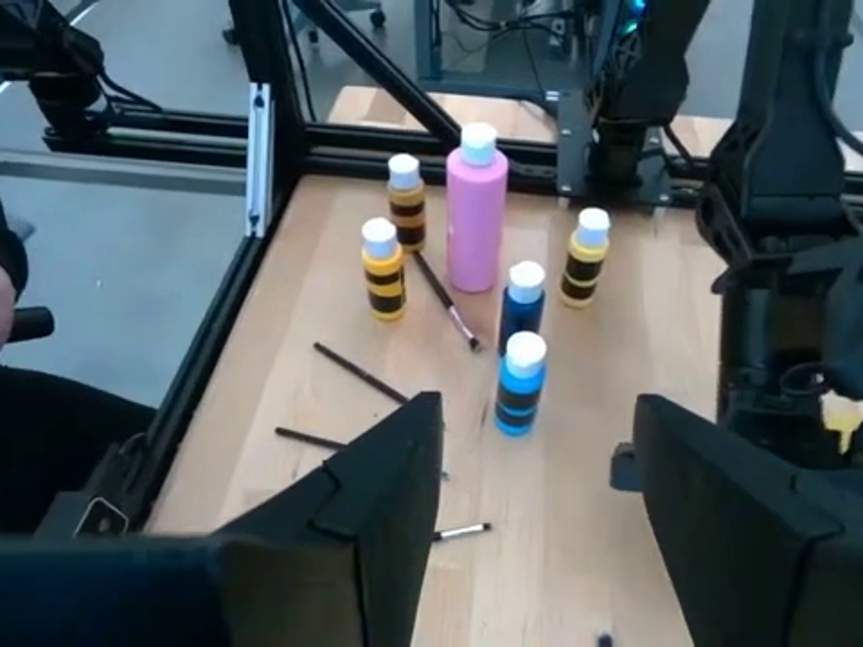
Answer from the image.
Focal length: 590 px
**Question:** How far into the scene is the purple bottle seen at <479, 164>, counting from the camera?
**Answer:** The purple bottle seen at <479, 164> sits about 0.461 meters away.

**Question:** How far into the scene is the blue bottle seen at <522, 362>, counting from the camera?
**Answer:** The blue bottle seen at <522, 362> sits about 0.403 meters away.

**Question:** Side offset from my fingertips to the purple bottle seen at <479, 164>?
**Answer:** My estimate is 0.020 meters left.

**Question:** Give the vertical distance between the gripper's pointing direction and the purple bottle seen at <479, 164> in the hand-mounted camera view.
**Answer:** Nudge it 0.008 meters up.

